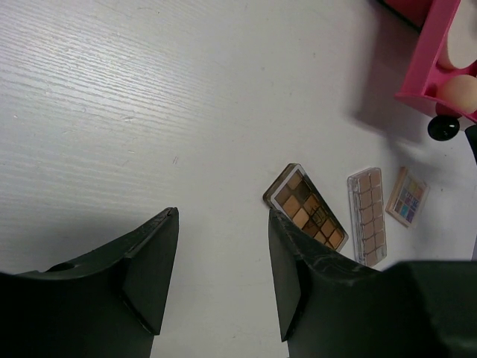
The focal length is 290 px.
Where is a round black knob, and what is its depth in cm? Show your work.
Pixel: (443, 128)
Edge pixels: (443, 115), (443, 140)
Apparent span = 140 − 115 = 25 px
Actual span ≈ 2.8 cm
Distance = focal length × actual span / apparent span = 290 × 2.8 / 25 = 32.5 cm
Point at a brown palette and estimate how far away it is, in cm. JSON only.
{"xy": [292, 194], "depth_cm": 30.9}
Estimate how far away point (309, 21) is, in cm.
30.0
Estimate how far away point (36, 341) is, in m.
0.049
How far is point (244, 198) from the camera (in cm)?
28.5
